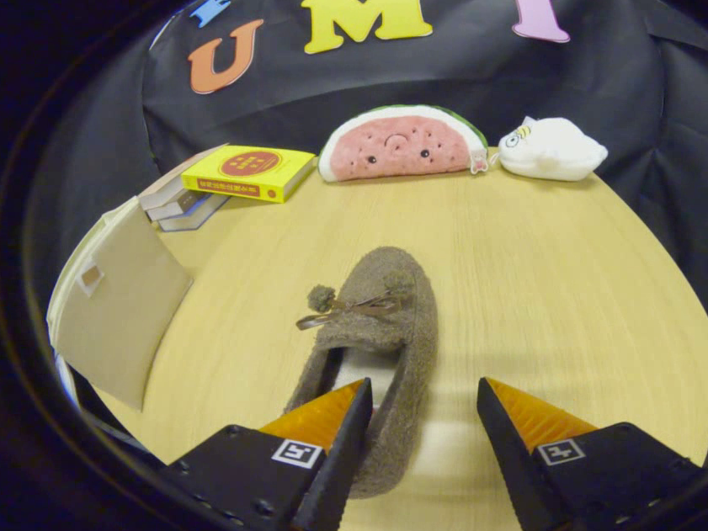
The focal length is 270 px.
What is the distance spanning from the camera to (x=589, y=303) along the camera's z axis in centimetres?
17.2

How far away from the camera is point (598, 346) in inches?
5.42

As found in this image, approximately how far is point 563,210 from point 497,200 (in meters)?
0.105

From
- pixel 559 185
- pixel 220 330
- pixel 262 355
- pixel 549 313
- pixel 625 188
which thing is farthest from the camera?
pixel 625 188

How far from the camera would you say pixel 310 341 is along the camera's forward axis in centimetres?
22.7

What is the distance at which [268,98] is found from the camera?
25.56 inches

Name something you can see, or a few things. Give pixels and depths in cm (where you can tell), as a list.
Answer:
- bench [560, 293]: 19.3 cm
- white plush [551, 149]: 29.5 cm
- watermelon plush [400, 146]: 40.7 cm
- brown fuzzy slipper [383, 351]

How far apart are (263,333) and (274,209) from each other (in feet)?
1.014

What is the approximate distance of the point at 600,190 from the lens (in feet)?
1.055

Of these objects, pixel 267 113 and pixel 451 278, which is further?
pixel 267 113

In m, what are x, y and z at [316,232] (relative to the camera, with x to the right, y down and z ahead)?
(-0.055, -0.052, 0.377)

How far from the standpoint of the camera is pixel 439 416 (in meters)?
0.145

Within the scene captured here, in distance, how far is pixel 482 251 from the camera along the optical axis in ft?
0.880

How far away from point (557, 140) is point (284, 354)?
0.490 m

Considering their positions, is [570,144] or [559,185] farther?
[559,185]

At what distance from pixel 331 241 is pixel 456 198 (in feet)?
0.661

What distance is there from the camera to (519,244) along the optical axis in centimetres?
26.2

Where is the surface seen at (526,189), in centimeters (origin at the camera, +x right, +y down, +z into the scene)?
(27.4, -14.7, 36.2)
